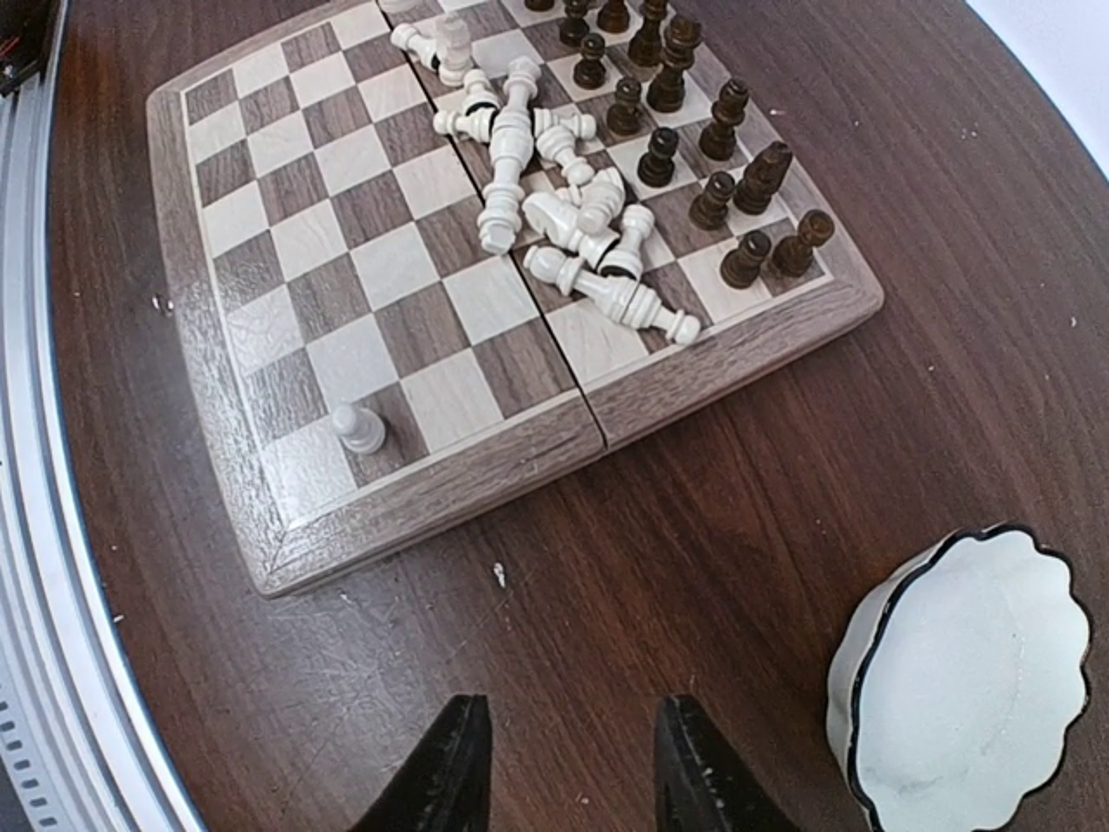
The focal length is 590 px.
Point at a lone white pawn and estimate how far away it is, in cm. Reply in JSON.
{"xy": [359, 425], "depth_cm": 19.7}
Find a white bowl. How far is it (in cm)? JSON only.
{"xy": [971, 678], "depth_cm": 20.6}
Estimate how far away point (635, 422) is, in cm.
21.1
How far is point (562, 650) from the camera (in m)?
0.22
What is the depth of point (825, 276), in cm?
22.9
